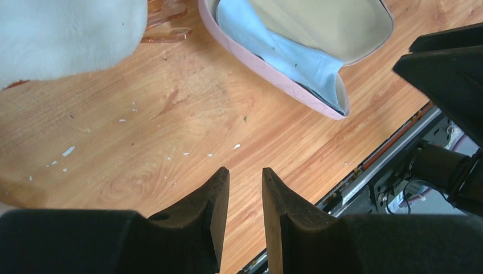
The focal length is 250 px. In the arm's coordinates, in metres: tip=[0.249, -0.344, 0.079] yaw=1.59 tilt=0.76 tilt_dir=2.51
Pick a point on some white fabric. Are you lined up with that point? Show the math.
White fabric: pixel (68, 29)
Spot straight below the gripper: (204, 140)
Offset right in the image ≈ -0.076 m
Offset up in the image ≈ 0.071 m
Image right, in the arm's axes = (cos(yaw), sin(yaw)) = (cos(1.59), sin(1.59)) = (-0.019, 1.000)
Image up, in the arm's axes = (-sin(yaw), cos(yaw)) = (-1.000, -0.019)
Move = offset right × image right + offset up × image up = -0.076 × (-0.019, 1.000) + 0.071 × (-1.000, -0.019) = (-0.070, -0.077) m
Target = tip + move = (0.249, -0.344) + (-0.070, -0.077) = (0.179, -0.421) m
Length of the move = √((-0.070)² + (-0.077)²) = 0.104 m
Lined up (within 0.02 m)? 0.104 ≥ 0.02, so no
